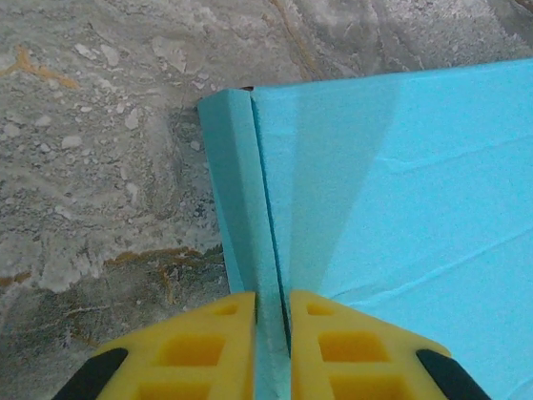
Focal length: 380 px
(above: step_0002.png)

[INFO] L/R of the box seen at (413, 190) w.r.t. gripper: right
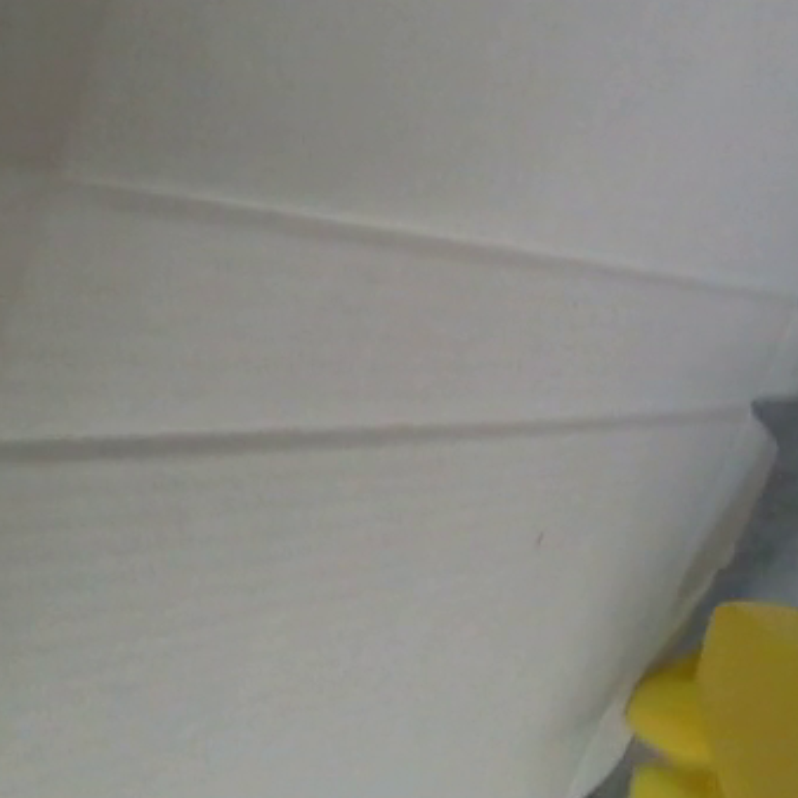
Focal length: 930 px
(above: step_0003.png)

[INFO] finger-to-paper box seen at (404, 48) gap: 2.8 in
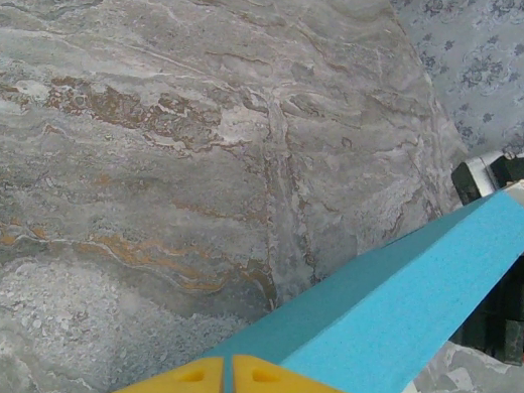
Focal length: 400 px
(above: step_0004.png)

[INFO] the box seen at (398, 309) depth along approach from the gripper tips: 1.8 in
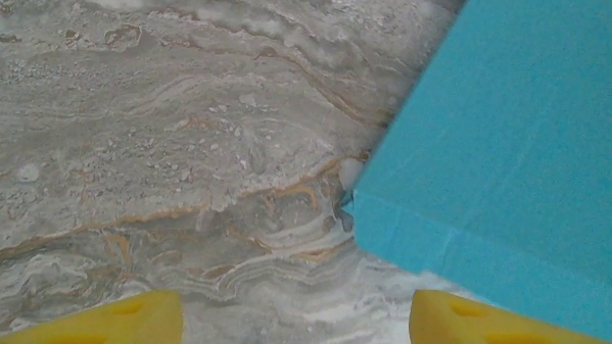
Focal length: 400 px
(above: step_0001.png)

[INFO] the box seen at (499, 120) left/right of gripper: right
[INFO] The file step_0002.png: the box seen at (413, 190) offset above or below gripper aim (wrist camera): 0.8 in up
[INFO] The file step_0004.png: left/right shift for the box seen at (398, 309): 2.4 in right
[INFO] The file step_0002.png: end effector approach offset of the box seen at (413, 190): 1.1 in
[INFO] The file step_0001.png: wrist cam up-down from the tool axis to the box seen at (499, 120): 0.3 in up
